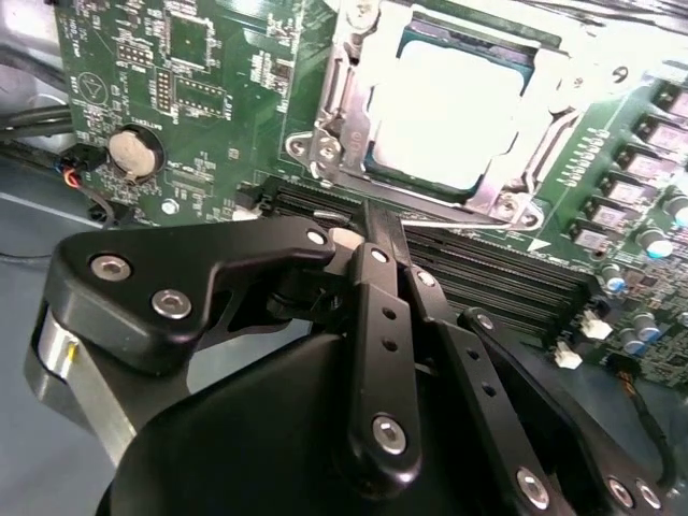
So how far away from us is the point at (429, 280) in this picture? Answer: 0.131 m
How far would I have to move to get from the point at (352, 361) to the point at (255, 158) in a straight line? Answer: 0.118 m
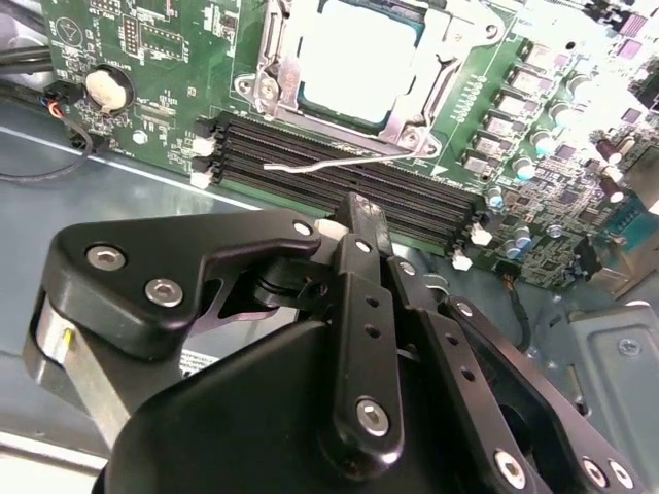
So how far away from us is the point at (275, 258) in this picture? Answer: 0.108 m
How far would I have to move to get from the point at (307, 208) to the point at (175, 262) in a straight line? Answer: 0.157 m
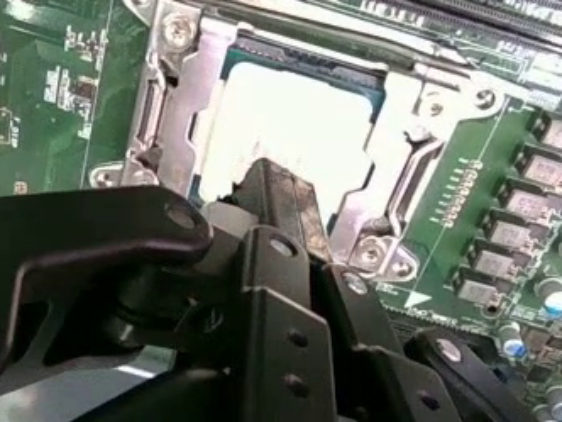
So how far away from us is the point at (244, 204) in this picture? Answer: 0.152 m
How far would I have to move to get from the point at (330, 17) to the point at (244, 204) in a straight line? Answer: 0.057 m
